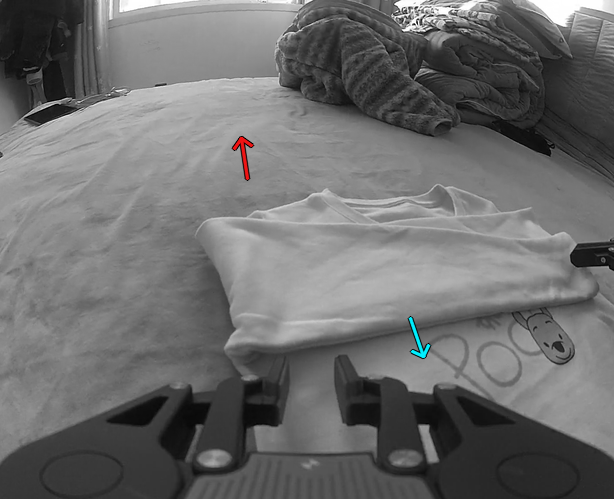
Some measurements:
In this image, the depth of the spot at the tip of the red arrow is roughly 19 in.
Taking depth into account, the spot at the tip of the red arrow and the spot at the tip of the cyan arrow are 17 in apart.
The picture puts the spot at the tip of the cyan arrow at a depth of 7 in.
